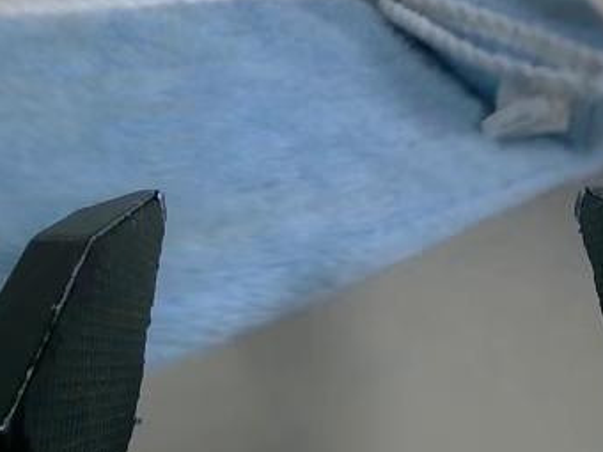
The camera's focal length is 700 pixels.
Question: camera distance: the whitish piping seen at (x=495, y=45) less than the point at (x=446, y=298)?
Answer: no

